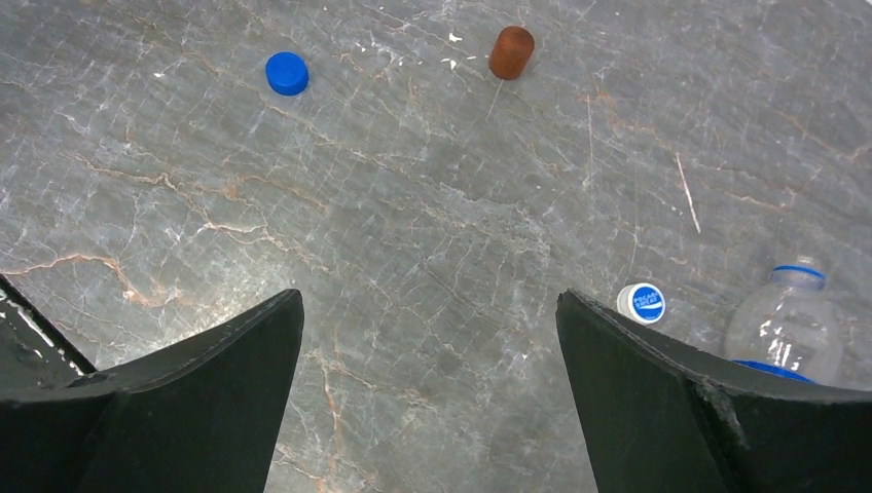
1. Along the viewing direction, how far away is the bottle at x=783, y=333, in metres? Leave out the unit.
0.29
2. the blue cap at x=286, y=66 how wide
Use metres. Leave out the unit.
0.03
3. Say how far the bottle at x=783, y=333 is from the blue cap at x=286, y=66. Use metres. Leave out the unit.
0.39
